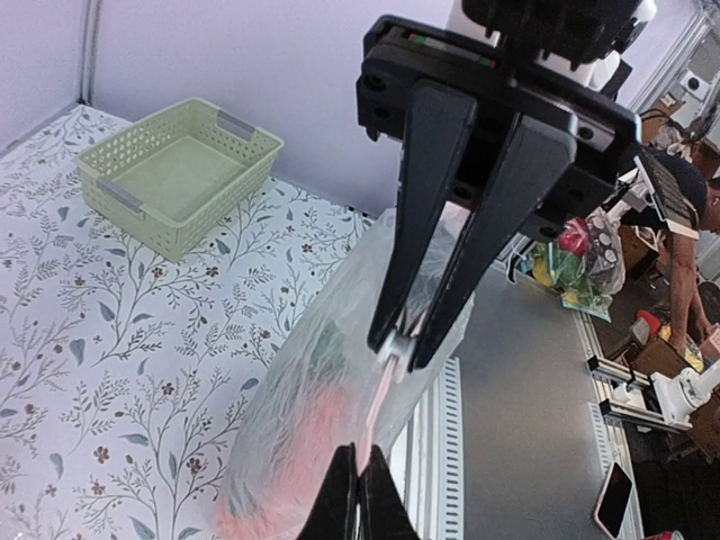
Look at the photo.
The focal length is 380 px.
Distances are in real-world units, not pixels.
Going straight from the spot at pixel column 153, row 125 to the spot at pixel column 564, row 80 covers 62.9 centimeters.
Going straight from the spot at pixel column 489, row 478 to the spot at pixel column 560, row 404 covers 24.7 centimeters.
Going straight from the spot at pixel column 224, row 475 to the spot at pixel column 68, row 34 covers 79.5 centimeters.
Seen from the camera, the spot at pixel column 476, row 243 lies at a depth of 10.0 centimeters.
The distance between the lens and the spot at pixel column 489, row 478 is 44.6 centimeters.
Of the spot at pixel column 224, row 475 and the spot at pixel column 68, row 34, the camera is farther from the spot at pixel column 68, row 34.
As for the spot at pixel column 564, row 80 and the spot at pixel column 153, row 125, the farther away is the spot at pixel column 153, row 125.
